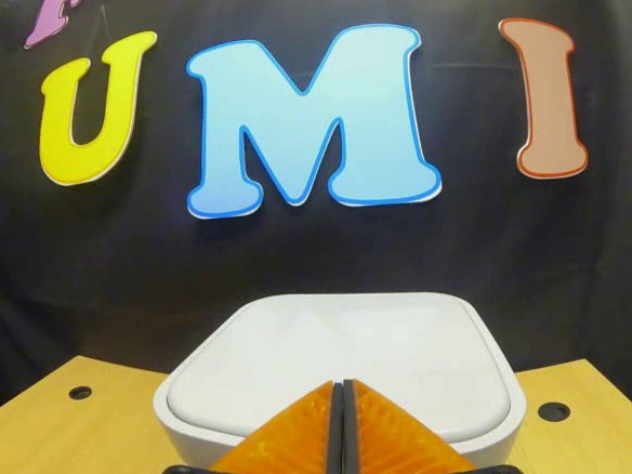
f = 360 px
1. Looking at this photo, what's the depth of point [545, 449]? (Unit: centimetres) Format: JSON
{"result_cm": 30.0}
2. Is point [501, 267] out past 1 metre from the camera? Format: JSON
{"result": false}
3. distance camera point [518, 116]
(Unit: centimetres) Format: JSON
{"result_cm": 40.6}
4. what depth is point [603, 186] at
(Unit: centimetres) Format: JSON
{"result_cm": 42.5}
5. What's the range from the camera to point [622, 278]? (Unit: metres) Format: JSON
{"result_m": 0.433}
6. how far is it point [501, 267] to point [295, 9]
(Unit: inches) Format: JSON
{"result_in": 22.1}
